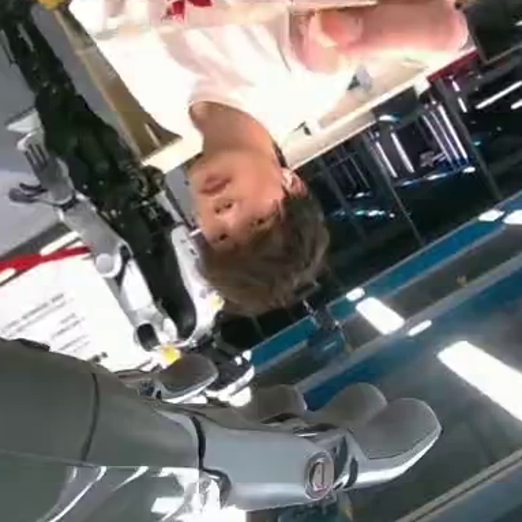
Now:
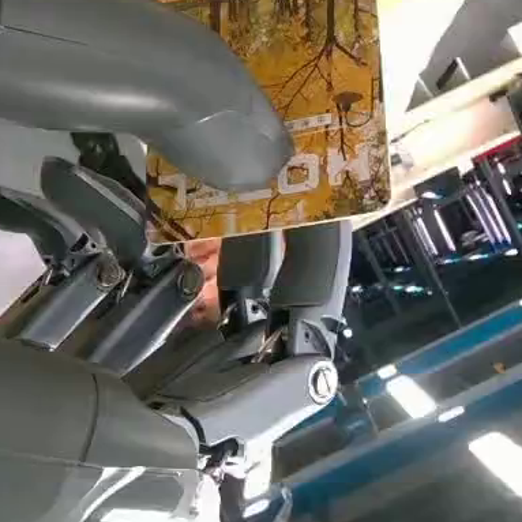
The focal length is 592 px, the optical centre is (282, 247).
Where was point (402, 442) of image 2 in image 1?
[375, 358]
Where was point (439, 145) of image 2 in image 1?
[396, 64]
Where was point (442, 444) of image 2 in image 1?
[412, 357]
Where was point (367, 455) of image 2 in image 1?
[343, 373]
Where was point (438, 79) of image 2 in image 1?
out of view
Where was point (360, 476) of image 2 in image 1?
[337, 393]
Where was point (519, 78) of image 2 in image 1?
out of view
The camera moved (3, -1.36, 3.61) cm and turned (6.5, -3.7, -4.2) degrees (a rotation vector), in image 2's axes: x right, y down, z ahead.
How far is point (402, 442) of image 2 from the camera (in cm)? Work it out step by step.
Same point in image 1: (375, 358)
Lens distortion: small
Corrected for the turn = (375, 358) rotated by (-6.5, 3.7, 4.2) degrees = (407, 439)
Shift in x = 407 − 402 = 5 px, too small to triangulate
Estimated depth ≈ 396.5 cm
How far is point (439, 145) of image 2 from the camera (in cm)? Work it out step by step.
Same point in image 1: (396, 64)
Lens distortion: small
Corrected for the turn = (396, 64) rotated by (-6.5, 3.7, 4.2) degrees = (443, 143)
Shift in x = 443 − 439 = 4 px, too small to triangulate
Estimated depth ≈ 297.4 cm
